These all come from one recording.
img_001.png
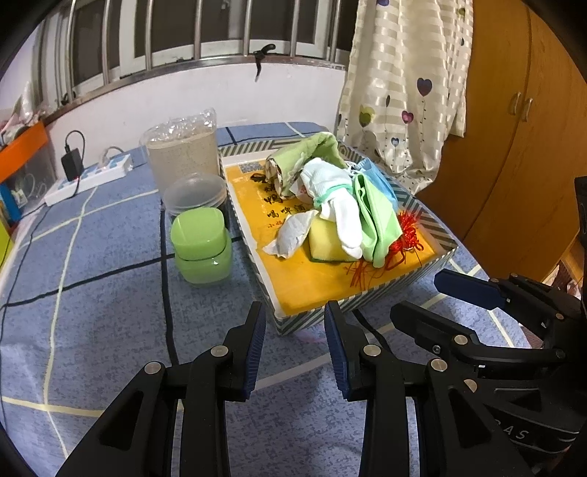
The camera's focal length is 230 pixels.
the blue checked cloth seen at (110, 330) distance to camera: 6.1 inches.
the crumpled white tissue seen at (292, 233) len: 2.3 inches.
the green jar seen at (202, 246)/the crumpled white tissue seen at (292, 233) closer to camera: The green jar.
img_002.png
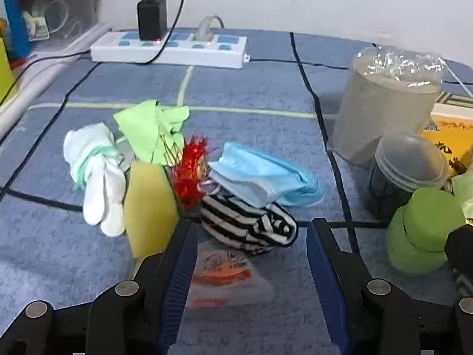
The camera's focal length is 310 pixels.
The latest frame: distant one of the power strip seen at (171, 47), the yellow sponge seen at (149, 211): The power strip.
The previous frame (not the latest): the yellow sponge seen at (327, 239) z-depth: 8.6 inches.
